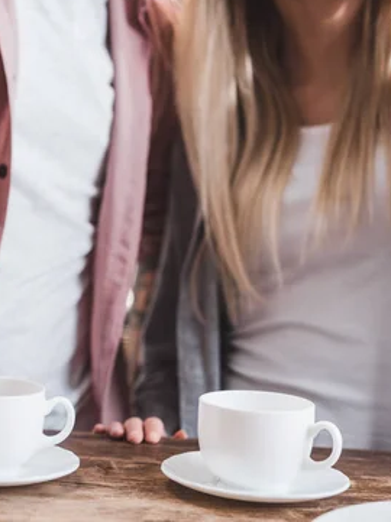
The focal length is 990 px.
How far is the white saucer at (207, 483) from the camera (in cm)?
94.8
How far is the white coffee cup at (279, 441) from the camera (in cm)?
92.3
